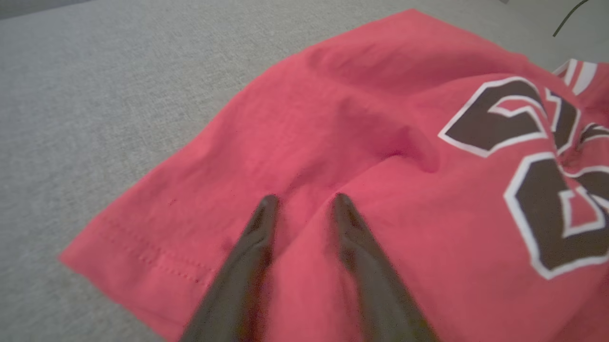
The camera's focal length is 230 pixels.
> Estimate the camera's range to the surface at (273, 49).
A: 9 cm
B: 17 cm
B
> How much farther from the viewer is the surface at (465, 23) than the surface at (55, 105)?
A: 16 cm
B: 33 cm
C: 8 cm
A
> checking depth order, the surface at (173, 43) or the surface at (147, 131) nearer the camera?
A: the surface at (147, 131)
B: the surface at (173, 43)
A
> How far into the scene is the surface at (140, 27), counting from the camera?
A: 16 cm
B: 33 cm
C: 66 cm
A
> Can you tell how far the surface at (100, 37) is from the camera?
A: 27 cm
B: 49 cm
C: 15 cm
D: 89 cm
C
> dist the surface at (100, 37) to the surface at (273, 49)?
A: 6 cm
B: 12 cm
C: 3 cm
B
